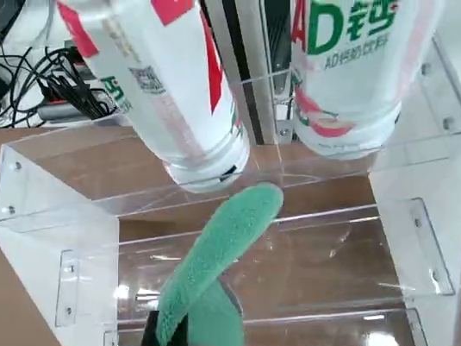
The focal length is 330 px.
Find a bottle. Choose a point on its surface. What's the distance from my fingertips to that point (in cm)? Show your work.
Where the fingertips would meet: pixel (170, 325), depth ≈ 15.6 cm
Bottle: pixel (150, 51), depth ≈ 13.1 cm
Forward = object depth - fingertip depth = 13.1 - 15.6 = -2.5 cm
Right of the fingertips ≈ -0.7 cm
Down from the fingertips ≈ -11.7 cm
Total distance = √(forward² + right² + down²) = √((-2.5)² + (-0.7)² + (-11.7)²) = 12.0 cm
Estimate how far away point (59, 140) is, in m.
0.30
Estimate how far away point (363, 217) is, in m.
0.39
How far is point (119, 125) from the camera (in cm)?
28.1
